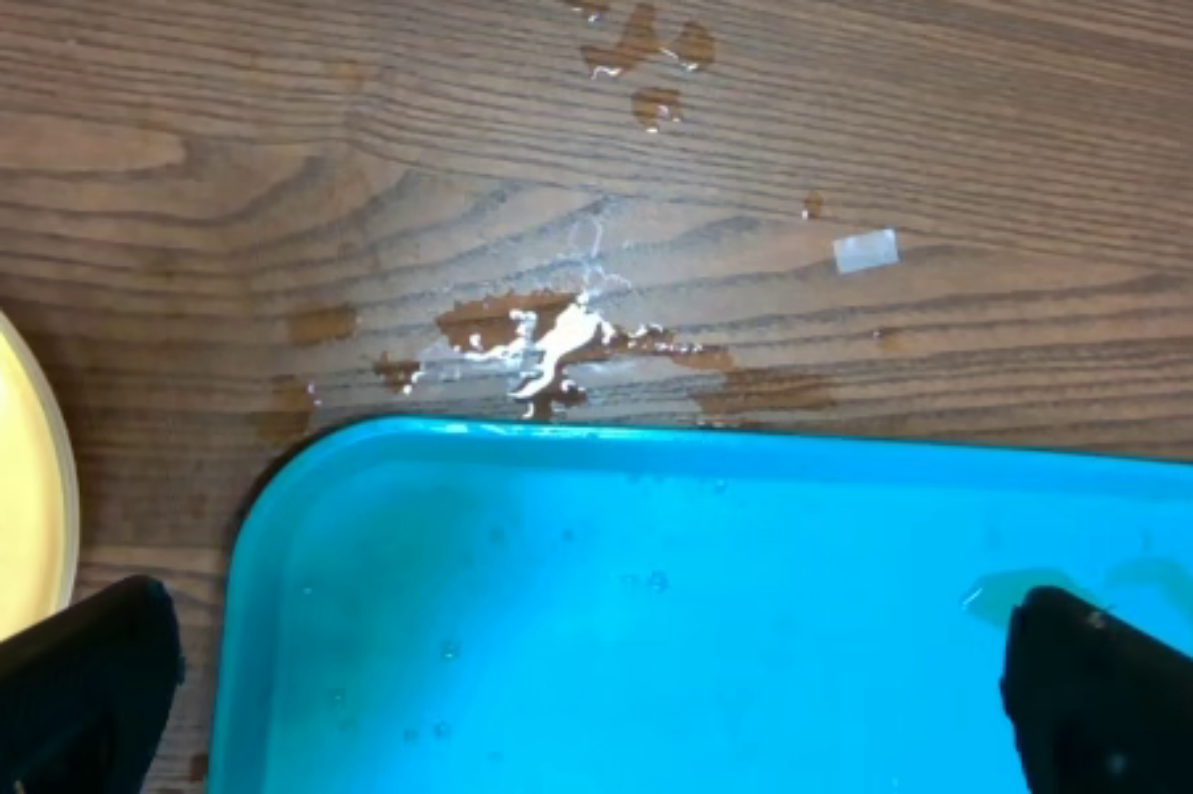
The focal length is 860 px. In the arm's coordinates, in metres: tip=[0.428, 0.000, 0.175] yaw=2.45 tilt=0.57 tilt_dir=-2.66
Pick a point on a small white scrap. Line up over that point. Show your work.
Small white scrap: at (867, 251)
Going straight down, the gripper lands at: (452, 467)
Gap right in the image ≈ 0.148 m
Gap up in the image ≈ 0.076 m
Image right, in the arm's axes = (cos(yaw), sin(yaw)) = (cos(2.45), sin(2.45)) = (-0.770, 0.638)
Image up, in the arm's axes = (-sin(yaw), cos(yaw)) = (-0.638, -0.770)
Move = gap right × image right + gap up × image up = 0.148 × (-0.770, 0.638) + 0.076 × (-0.638, -0.770) = (-0.162, 0.036) m
Target = tip + move = (0.428, 0.000) + (-0.162, 0.036) = (0.266, 0.036) m
Length of the move = √((-0.162)² + 0.036²) = 0.166 m
Lined up to begin with (within 0.02 m)? 0.166 ≥ 0.02, so no
